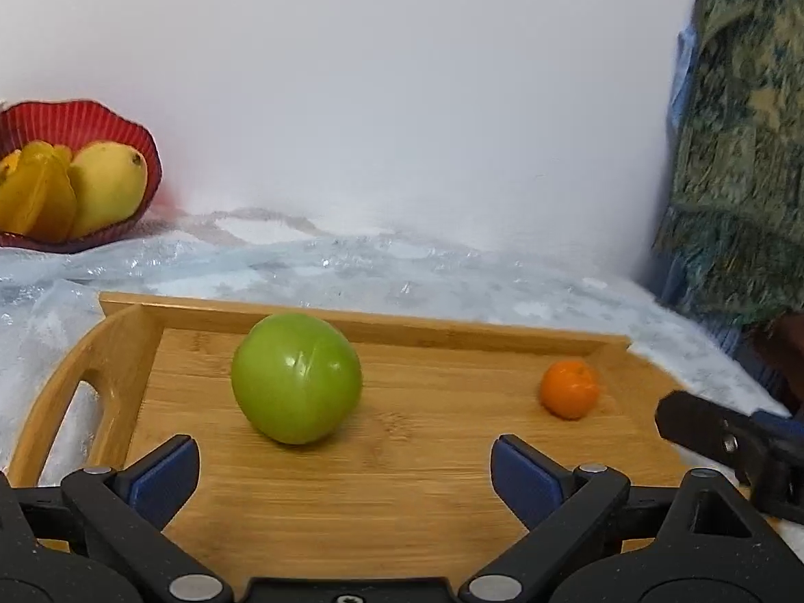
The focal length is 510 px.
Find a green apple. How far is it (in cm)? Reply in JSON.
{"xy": [295, 387], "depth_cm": 21.5}
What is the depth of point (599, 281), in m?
0.609
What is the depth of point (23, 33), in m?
0.472
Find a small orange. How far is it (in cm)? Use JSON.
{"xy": [571, 390], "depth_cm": 28.2}
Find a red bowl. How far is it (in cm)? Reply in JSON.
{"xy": [78, 122], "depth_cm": 49.0}
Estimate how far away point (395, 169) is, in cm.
63.1
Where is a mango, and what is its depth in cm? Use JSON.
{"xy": [109, 187], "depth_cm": 40.5}
